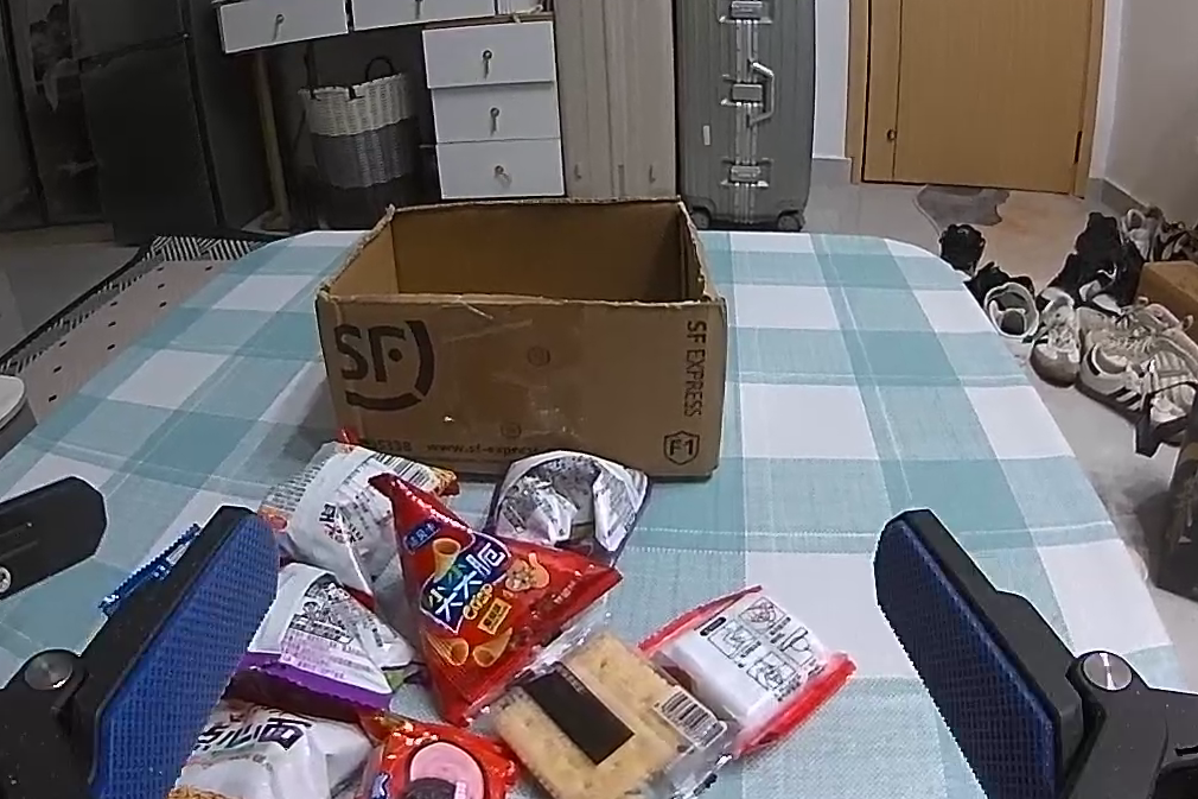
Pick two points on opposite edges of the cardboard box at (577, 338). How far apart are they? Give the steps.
Physical span ≈ 20.7 cm
Edges: (320, 338), (726, 338)
Apparent span = 726 − 320 = 406 px
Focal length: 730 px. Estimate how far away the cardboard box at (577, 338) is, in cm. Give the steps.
Distance from the camera = focal length × physical span / apparent span = 730 × 20.7 / 406 = 37.2 cm
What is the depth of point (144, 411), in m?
0.473
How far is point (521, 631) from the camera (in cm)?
25.8
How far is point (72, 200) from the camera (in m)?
2.382
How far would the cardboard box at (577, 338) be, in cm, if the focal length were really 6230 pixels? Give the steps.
Distance from the camera = focal length × physical span / apparent span = 6230 × 20.7 / 406 = 317.6 cm
